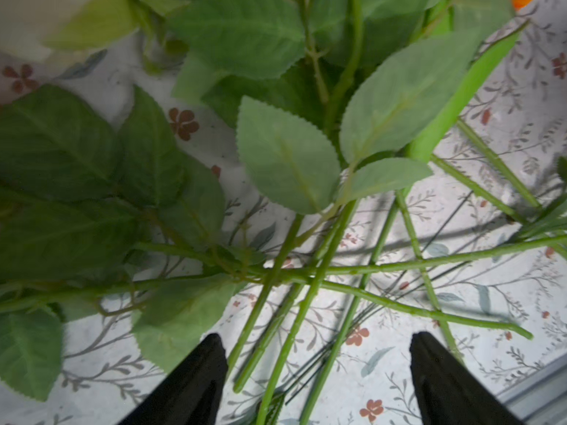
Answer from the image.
Determine the axial distance between the fingertips and the green stem at (x=287, y=244). Answer: 36 mm
In the wrist-mounted camera's picture, how far above or below the tool's aim does the green stem at (x=287, y=244) appear? Answer: 19 mm up
